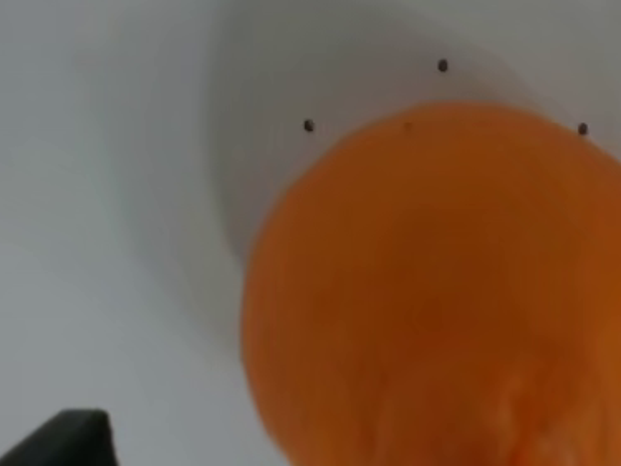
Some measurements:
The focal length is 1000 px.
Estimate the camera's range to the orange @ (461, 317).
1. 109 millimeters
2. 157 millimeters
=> 2.
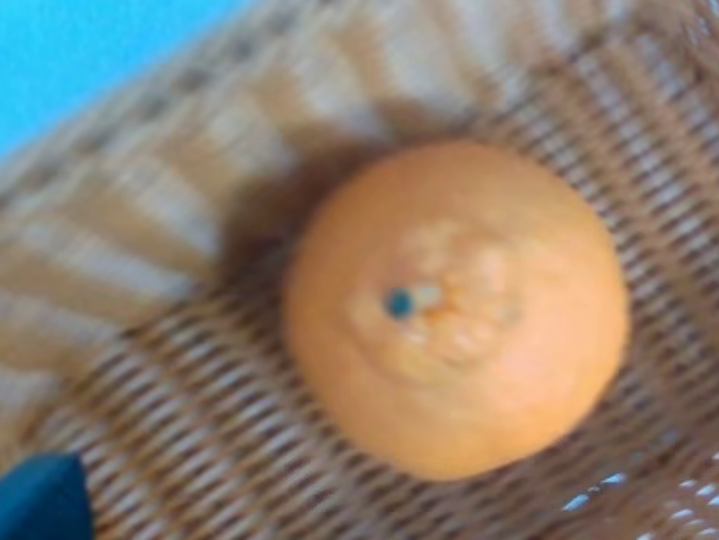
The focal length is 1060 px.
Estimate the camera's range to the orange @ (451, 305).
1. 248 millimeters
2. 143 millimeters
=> 1.
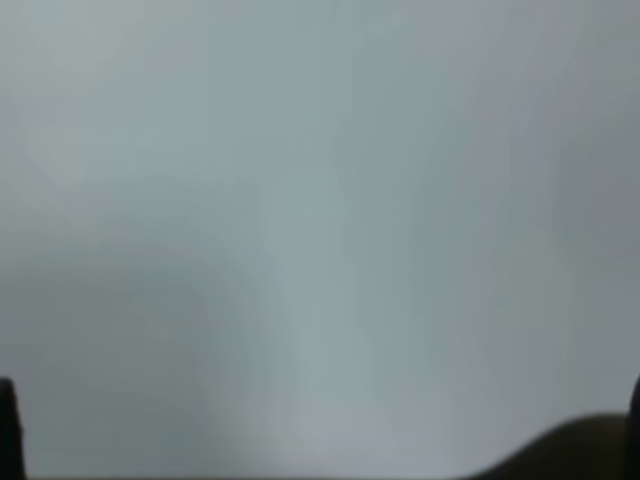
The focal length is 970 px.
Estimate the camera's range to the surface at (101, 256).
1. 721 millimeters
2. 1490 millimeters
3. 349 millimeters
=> 3.
